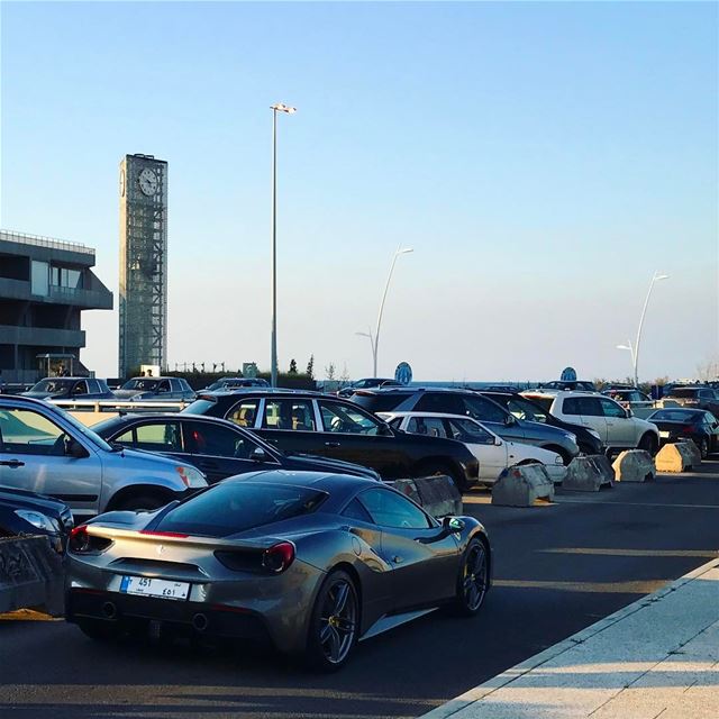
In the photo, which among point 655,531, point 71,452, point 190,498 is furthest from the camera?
point 655,531

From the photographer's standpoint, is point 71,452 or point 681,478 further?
point 681,478

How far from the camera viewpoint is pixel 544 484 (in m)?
19.8

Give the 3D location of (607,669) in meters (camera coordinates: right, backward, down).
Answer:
(1.60, -7.57, 2.00)

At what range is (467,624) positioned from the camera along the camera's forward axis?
948 centimetres

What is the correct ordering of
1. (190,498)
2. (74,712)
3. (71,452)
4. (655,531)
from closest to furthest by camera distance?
(74,712) < (190,498) < (71,452) < (655,531)

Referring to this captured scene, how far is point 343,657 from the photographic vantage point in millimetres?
7719

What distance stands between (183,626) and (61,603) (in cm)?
213

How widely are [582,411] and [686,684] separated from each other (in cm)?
2198

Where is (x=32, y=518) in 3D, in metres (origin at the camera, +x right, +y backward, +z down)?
(-2.65, -9.49, 1.29)

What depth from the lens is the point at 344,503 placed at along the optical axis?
8.37 meters

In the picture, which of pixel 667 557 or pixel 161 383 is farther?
pixel 161 383

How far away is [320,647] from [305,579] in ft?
1.55

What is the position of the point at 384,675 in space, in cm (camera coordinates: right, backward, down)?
(16, -764, 206)

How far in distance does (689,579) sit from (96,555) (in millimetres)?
5973

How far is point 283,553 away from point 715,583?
5.27m

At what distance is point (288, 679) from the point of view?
7.50 meters

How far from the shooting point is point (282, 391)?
18.1 metres

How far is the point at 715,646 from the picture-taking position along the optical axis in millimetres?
8234

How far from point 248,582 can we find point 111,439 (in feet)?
23.9

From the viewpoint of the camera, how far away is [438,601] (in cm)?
919

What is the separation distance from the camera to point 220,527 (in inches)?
304
